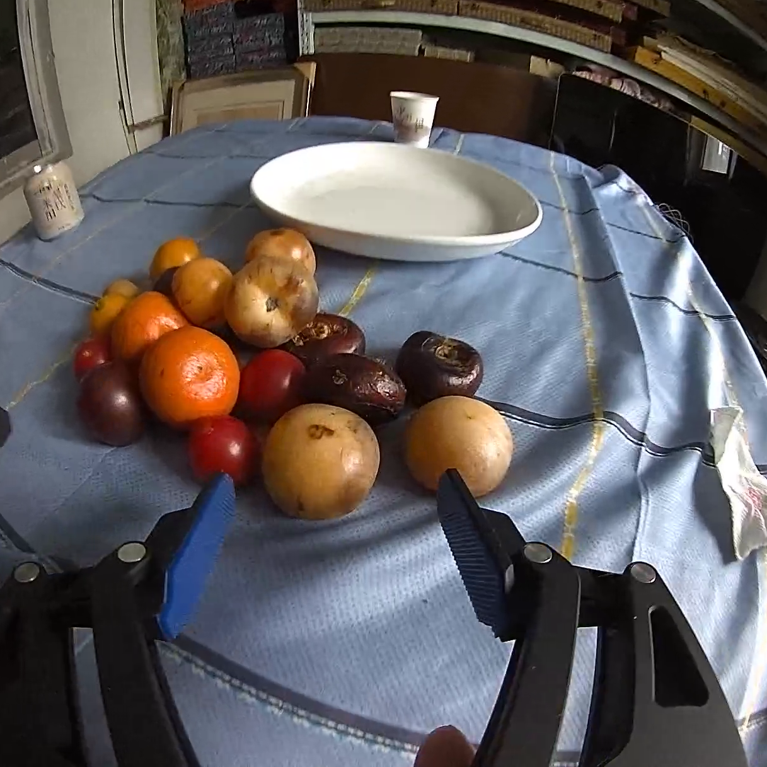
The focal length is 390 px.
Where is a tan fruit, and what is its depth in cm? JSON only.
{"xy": [273, 295], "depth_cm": 16.9}
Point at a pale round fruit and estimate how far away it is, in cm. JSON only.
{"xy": [322, 452], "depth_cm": 13.1}
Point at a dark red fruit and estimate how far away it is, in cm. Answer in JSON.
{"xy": [112, 413], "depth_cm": 14.9}
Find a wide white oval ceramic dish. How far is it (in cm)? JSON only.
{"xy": [374, 199], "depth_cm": 34.3}
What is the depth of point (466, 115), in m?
1.05
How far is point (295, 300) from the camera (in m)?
0.17
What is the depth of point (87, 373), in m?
0.17
